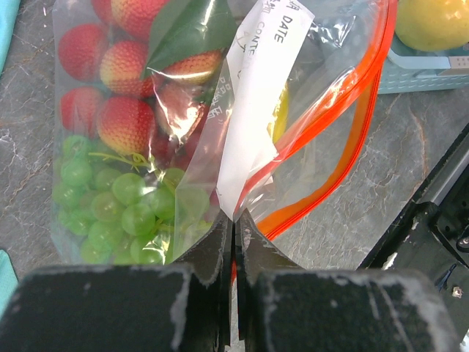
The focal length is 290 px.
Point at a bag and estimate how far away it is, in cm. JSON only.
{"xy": [171, 137], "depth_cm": 16.7}
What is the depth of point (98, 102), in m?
0.177
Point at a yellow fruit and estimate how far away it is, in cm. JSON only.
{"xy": [277, 127], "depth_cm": 12.1}
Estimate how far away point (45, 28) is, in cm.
23.3
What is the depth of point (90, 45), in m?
0.178
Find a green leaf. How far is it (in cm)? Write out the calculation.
Location: (189, 27)
Endpoints: (149, 41), (230, 12)
Size in pixels = √((230 - 149)² + (41 - 12)²) = 86 px
Real size ≈ 4.8 cm
Distance = focal length · real size / size in pixels = 290 · 4.8 / 86 = 16.2 cm
